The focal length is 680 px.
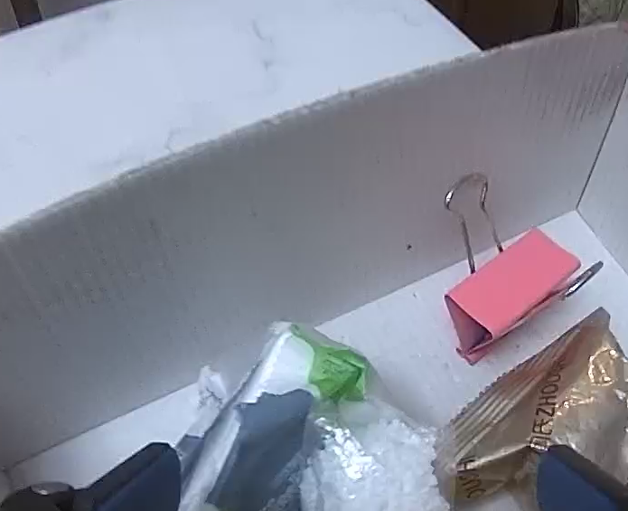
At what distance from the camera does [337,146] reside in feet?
0.65

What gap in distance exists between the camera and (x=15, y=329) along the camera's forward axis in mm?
184

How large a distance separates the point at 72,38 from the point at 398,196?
10.49 inches

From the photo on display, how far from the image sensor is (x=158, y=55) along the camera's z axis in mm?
371

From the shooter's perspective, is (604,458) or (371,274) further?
(371,274)

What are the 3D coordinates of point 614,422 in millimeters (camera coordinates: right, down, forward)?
(94, 52, 192)

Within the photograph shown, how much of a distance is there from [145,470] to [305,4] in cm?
33.2

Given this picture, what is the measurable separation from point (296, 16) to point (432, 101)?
0.21 meters

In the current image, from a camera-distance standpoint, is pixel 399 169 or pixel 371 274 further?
pixel 371 274

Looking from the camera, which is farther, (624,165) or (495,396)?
(624,165)

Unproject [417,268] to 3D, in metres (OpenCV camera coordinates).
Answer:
(0.041, 0.005, 0.266)

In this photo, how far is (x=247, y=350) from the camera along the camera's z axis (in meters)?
0.25

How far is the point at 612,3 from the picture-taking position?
3.401 ft

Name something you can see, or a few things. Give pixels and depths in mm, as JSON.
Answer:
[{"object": "box", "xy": [232, 223], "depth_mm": 200}]

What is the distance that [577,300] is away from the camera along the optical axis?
268 millimetres

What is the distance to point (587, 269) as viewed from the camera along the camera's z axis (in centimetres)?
25.8

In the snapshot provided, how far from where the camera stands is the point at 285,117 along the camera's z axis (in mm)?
182

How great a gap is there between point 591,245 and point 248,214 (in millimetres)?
166
